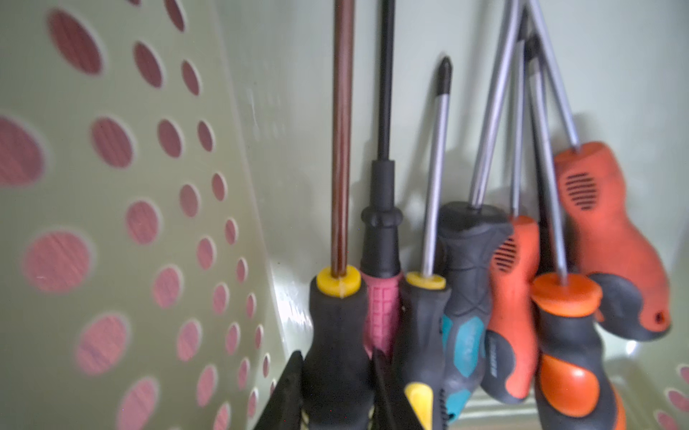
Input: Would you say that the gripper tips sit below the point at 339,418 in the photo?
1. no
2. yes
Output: 1
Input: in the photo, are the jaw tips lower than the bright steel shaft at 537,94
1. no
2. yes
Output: 2
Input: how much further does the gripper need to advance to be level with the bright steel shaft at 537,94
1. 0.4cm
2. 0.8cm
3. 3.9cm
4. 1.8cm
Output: 3
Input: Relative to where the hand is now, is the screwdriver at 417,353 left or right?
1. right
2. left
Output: 1
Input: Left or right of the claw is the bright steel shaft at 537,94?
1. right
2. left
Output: 1
